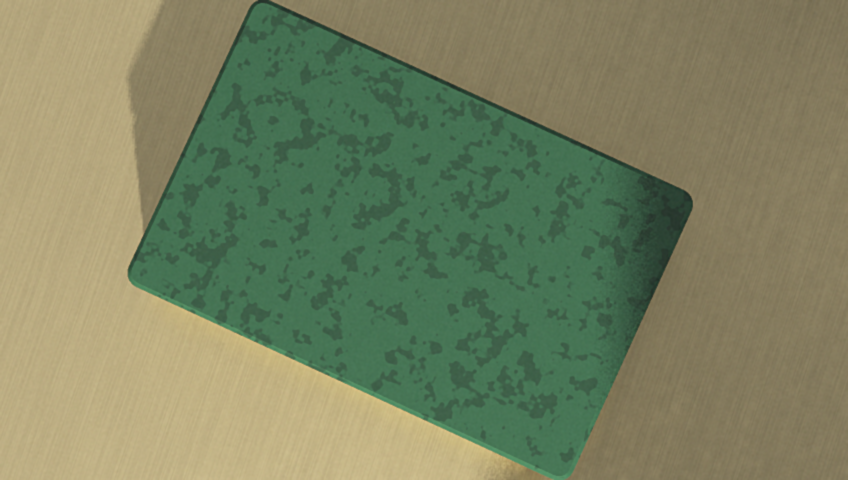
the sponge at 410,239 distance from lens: 38.2 centimetres.
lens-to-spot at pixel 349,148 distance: 38.3 centimetres.
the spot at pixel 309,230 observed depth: 38.2 centimetres.
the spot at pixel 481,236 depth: 38.2 centimetres.
